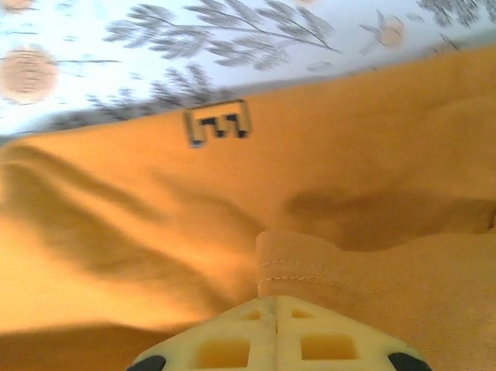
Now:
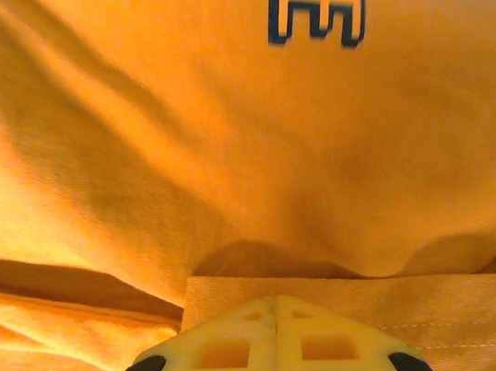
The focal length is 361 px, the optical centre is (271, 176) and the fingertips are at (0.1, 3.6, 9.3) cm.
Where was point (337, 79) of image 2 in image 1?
[242, 158]
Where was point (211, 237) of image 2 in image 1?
[182, 281]
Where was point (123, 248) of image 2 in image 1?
[121, 298]
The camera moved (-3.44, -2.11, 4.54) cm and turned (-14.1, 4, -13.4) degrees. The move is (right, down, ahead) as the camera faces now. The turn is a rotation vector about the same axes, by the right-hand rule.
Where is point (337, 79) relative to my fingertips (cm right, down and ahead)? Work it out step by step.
Match in image 1: (242, 158)
Lens distortion: small
Without the rotation = (242, 158) rotated by (14.1, -4, 13.4) degrees = (231, 56)
Parallax in x = 231 − 337 = -106 px
Pixels from centre = 231 − 271 = -40 px
Depth = (focal length × move right − pixels from centre × move ahead) ÷ parallax = (361 × (-3.44) − (-40) × 4.54) ÷ (-106) = (-1241.84 − (-181.6)) ÷ (-106) = -1060.24 ÷ (-106) = 10.0 cm
Right of the camera = (x − centre x) × depth ÷ focal length = (337 − 271) × 10.0 ÷ 361 = 1.8 cm
Down from the camera = (y − centre y) × depth ÷ focal length = (79 − 176) × 10.0 ÷ 361 = -2.7 cm
From the fingertips = (right, down, depth) − fingertips = (1.8, -2.7, 10.0) − (0.1, 3.6, 9.3) = (1.7, -6.3, 0.7) cm
Between the fingers? no
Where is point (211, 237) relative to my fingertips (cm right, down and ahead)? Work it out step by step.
Match in image 1: (182, 281)
Lens distortion: small
Without the rotation = (182, 281) rotated by (14.1, -4, 13.4) degrees = (147, 165)
Parallax in y = 165 − 237 = -72 px
Pixels from centre = 165 − 176 = -11 px
Depth = (focal length × move down − pixels from centre × move ahead) ÷ parallax = (361 × (-2.11) − (-11) × 4.54) ÷ (-72) = (-761.71 − (-49.94)) ÷ (-72) = -711.77 ÷ (-72) = 9.9 cm
Right of the camera = (x − centre x) × depth ÷ focal length = (211 − 271) × 9.9 ÷ 361 = -1.6 cm
Down from the camera = (y − centre y) × depth ÷ focal length = (237 − 176) × 9.9 ÷ 361 = 1.7 cm
From the fingertips = (right, down, depth) − fingertips = (-1.6, 1.7, 9.9) − (0.1, 3.6, 9.3) = (-1.7, -1.9, 0.6) cm
Between the fingers? maybe
